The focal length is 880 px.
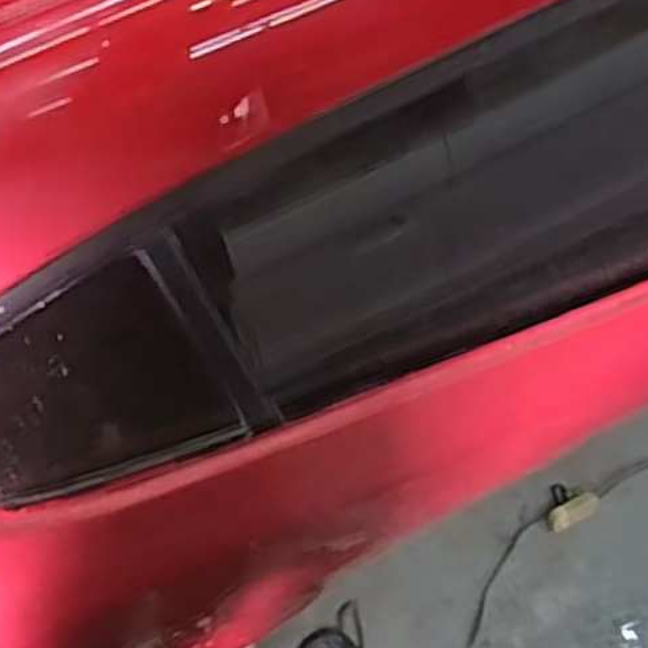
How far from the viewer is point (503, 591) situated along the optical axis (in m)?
1.846

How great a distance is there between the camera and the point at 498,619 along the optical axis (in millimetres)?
1838

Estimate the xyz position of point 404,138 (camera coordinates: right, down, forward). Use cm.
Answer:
(15.6, -36.8, 170.5)

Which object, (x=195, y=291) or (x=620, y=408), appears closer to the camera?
(x=195, y=291)

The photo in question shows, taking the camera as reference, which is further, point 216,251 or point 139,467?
point 216,251

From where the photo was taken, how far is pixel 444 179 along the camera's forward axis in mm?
1736

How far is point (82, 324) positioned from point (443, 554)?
1403 millimetres

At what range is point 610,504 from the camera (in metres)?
1.882

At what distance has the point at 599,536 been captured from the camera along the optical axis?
1.874m

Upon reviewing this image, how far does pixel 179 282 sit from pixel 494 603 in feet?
4.841

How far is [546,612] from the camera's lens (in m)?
1.851

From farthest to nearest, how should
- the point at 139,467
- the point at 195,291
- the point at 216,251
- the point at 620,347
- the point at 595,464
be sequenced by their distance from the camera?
the point at 595,464, the point at 620,347, the point at 216,251, the point at 139,467, the point at 195,291

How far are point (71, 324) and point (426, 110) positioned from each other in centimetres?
127.6

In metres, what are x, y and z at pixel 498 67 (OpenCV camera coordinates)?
(0.336, -0.501, 1.679)

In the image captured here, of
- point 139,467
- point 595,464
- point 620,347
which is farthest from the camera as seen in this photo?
point 595,464

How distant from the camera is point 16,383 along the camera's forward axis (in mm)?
563

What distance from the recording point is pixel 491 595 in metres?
1.848

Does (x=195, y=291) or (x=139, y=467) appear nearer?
(x=195, y=291)

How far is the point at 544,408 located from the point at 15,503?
0.732 meters

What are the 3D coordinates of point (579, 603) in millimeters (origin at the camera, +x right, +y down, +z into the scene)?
(502, 542, 1861)

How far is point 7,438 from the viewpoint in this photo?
60.0cm

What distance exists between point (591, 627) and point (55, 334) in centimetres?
159.4

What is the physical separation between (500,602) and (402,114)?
3.212 ft
